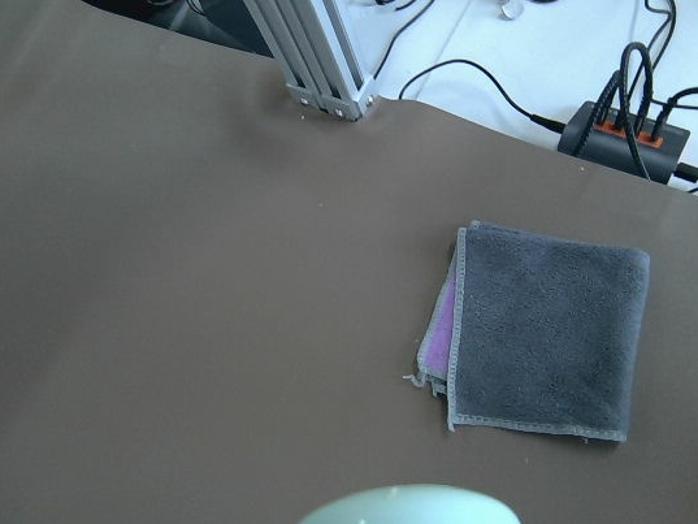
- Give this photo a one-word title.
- Workspace
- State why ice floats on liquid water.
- Ice is less dense than liquid water because water expands as it freezes.
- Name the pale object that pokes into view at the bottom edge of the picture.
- A smooth, rounded, pale mint-green object
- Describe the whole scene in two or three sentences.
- A mostly bare brown surface fills the view, with a folded grey cloth showing a bit of purple lying on its right side. Along the top are a metal post and a dark hub with several black cables plugged in, against a white area. A pale, rounded object is partly visible at the bottom edge.
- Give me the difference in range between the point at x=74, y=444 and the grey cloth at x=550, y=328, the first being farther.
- The point at x=74, y=444 is 6.9 centimeters farther back.
